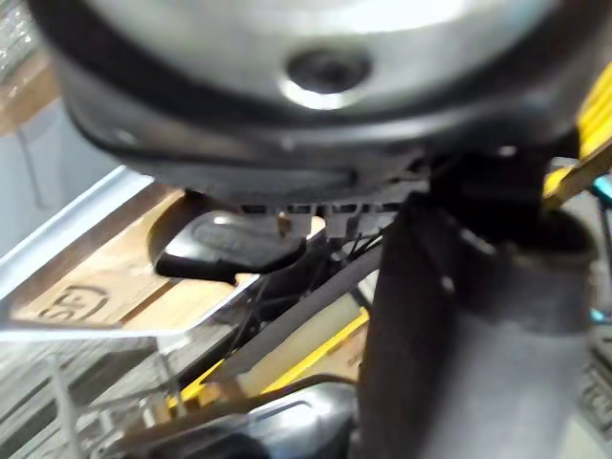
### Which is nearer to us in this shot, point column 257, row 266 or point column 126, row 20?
point column 126, row 20

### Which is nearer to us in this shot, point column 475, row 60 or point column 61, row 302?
point column 475, row 60

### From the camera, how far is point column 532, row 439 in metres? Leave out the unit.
0.047

